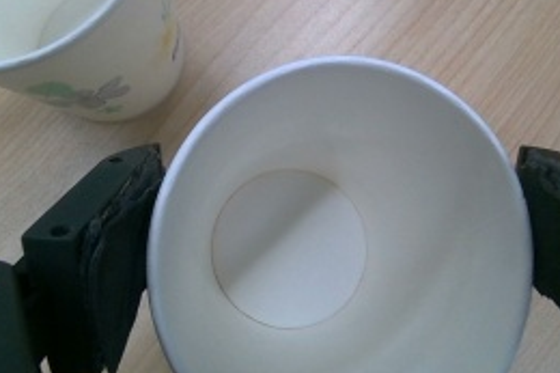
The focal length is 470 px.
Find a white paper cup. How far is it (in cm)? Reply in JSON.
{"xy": [339, 244], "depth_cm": 16.2}
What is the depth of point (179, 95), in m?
0.17
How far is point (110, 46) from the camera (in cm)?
10.6
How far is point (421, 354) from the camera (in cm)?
9.5
